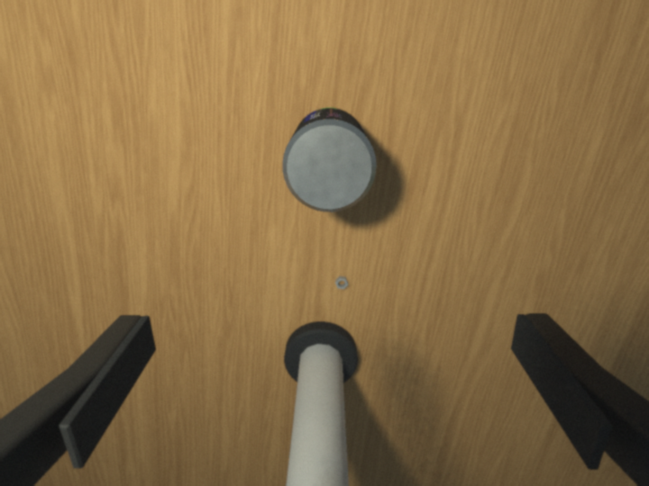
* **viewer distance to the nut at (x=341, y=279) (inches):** 19
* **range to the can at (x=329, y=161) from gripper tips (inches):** 9
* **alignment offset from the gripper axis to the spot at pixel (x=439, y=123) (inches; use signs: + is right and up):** 4, 1
